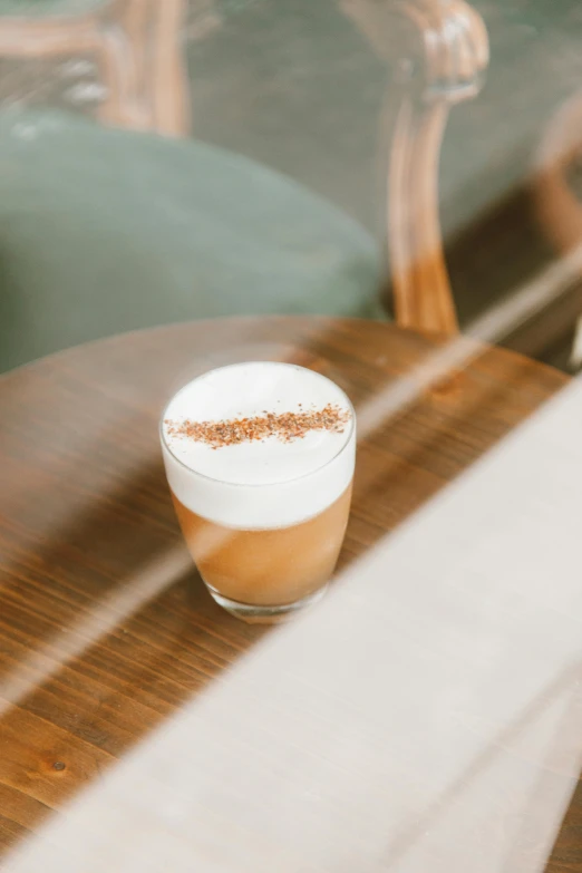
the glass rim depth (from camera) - 59.4 centimetres
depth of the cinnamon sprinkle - 62.0 centimetres
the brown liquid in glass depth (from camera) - 62.7 centimetres
